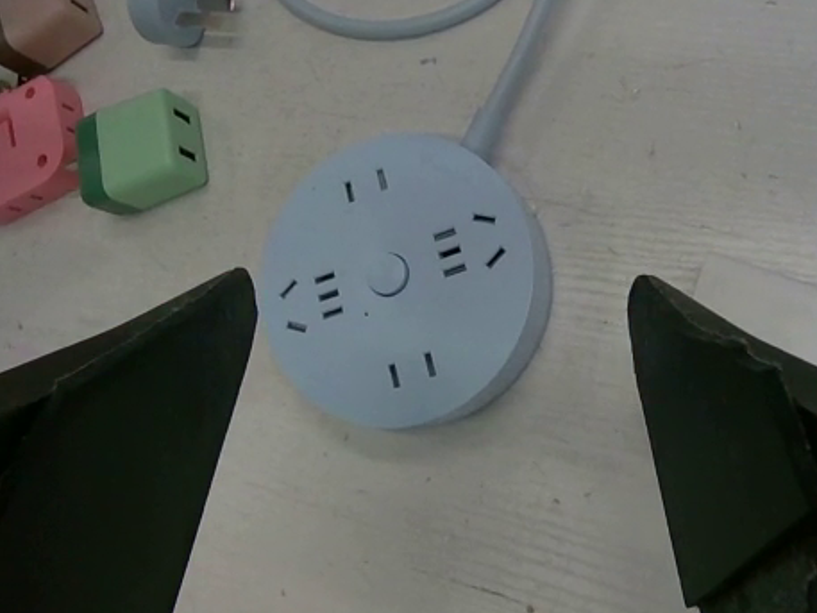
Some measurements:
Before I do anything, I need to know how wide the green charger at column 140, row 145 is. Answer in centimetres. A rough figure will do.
5 centimetres

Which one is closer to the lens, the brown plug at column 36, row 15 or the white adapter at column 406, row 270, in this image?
The white adapter

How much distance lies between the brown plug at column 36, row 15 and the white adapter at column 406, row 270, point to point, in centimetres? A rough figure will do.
22 centimetres

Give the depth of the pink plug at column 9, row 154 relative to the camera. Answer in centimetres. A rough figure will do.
31 centimetres

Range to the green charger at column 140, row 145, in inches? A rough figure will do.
11 inches

